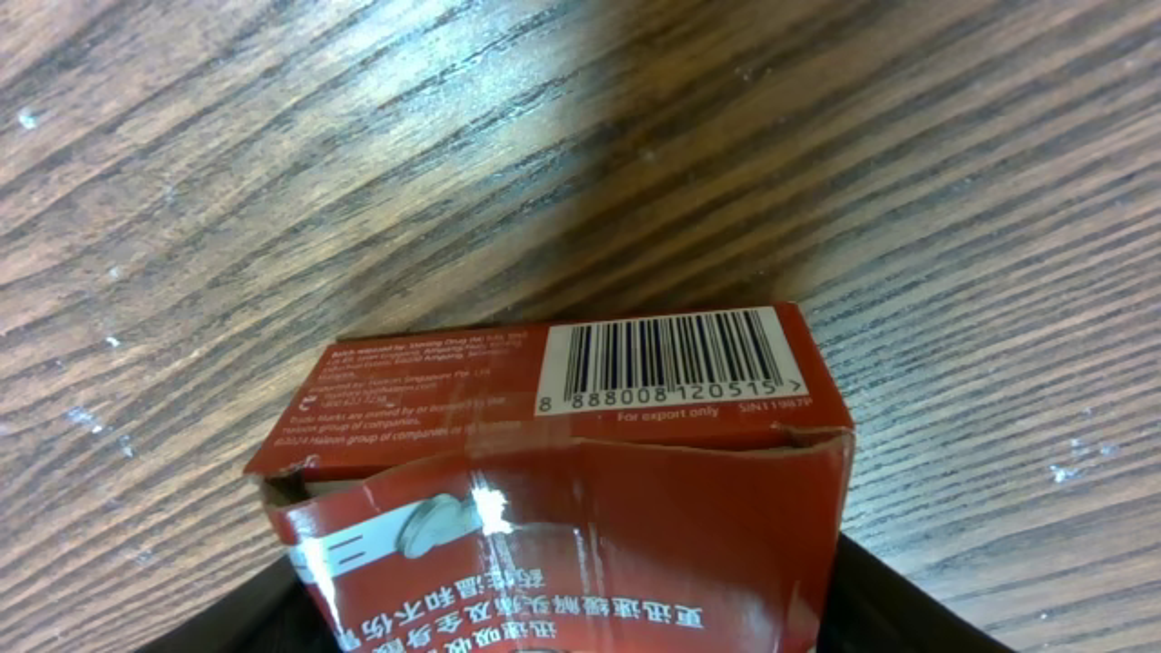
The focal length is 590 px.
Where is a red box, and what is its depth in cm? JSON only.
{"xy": [554, 487], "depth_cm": 6.3}
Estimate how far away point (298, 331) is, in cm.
9.2
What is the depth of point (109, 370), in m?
0.098
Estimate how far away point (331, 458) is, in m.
0.066
